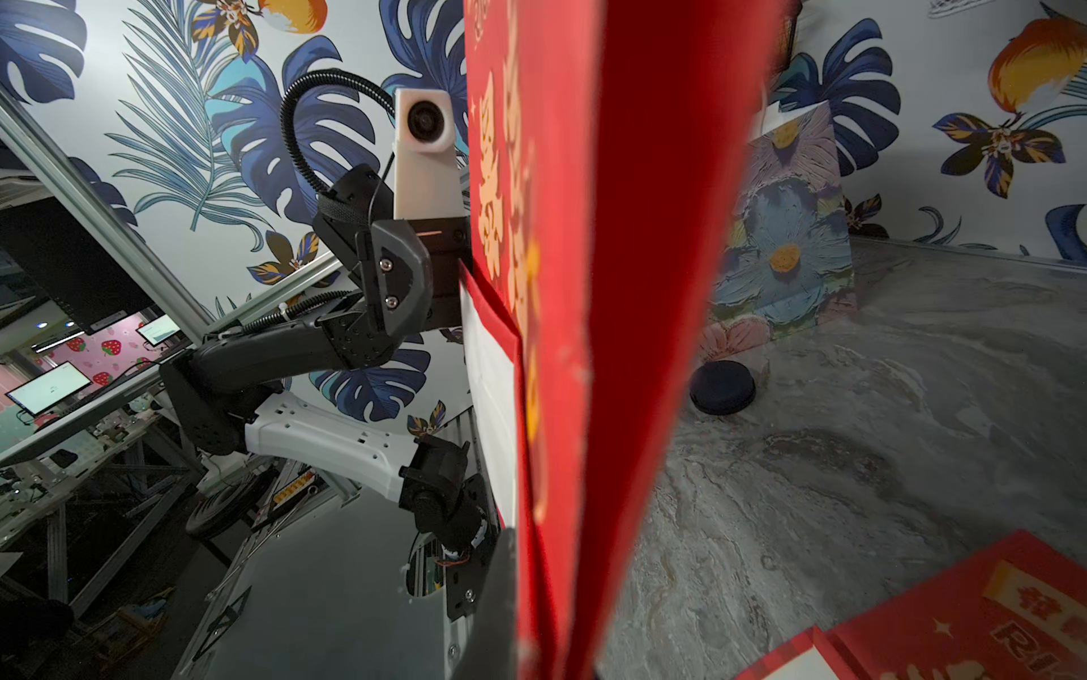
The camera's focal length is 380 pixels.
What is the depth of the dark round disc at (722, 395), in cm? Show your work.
True size: about 8.0 cm
Opposite edges: (722, 360), (722, 415)
Apparent size = 415 - 360 = 55 px
Distance = focal length * true size / apparent size = 380 * 8.0 / 55 = 55.3 cm
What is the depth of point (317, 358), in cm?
38.4
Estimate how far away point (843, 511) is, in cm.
35.4
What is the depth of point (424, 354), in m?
0.77
